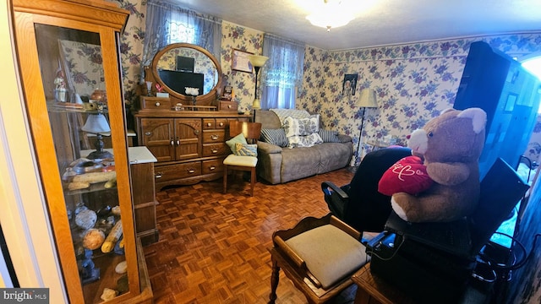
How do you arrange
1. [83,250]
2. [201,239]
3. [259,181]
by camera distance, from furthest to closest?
1. [259,181]
2. [201,239]
3. [83,250]

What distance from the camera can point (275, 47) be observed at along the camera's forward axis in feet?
11.7

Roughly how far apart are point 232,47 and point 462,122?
319cm

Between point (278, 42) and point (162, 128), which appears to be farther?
point (278, 42)

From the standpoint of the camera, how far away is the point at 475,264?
669 mm

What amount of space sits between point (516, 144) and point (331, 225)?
122 cm

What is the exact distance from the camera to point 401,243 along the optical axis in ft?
2.06

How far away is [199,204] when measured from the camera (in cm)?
239

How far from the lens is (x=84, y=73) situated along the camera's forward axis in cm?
97

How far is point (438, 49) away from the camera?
3.09 meters

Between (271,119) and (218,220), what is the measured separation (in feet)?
6.45

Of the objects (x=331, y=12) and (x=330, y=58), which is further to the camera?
(x=330, y=58)

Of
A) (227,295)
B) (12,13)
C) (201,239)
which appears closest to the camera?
(12,13)

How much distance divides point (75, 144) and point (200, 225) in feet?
4.10

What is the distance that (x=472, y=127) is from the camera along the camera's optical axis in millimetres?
624

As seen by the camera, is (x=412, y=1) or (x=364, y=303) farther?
(x=412, y=1)

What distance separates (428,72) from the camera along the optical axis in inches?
127

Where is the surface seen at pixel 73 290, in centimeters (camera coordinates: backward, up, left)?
(-102, -65, 93)

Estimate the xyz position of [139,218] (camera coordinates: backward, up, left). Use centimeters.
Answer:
(-166, -51, 102)

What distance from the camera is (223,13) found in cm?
270

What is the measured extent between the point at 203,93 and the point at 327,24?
1.80m

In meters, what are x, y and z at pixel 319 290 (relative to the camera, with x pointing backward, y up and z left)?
(-0.93, -0.60, -0.21)

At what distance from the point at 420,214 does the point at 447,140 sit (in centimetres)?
24
